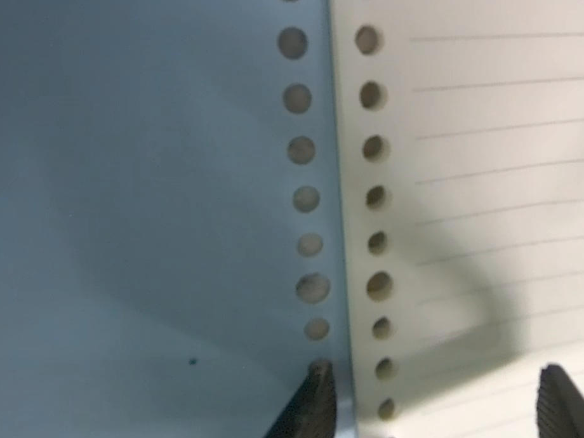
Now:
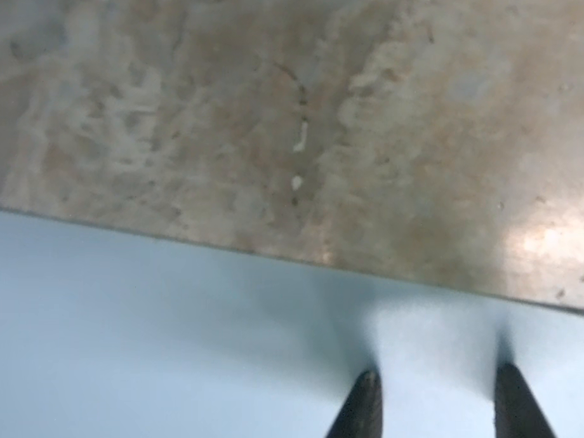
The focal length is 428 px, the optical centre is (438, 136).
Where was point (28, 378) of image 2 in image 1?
out of view
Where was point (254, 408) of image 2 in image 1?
out of view
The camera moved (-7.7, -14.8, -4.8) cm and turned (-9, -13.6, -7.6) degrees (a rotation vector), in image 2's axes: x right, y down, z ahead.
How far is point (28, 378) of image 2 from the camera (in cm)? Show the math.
Same point in image 1: out of view, so can't triangulate
Estimated depth ≈ 8.9 cm
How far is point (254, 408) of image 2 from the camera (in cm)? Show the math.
Same point in image 1: out of view, so can't triangulate
Estimated depth ≈ 9.4 cm
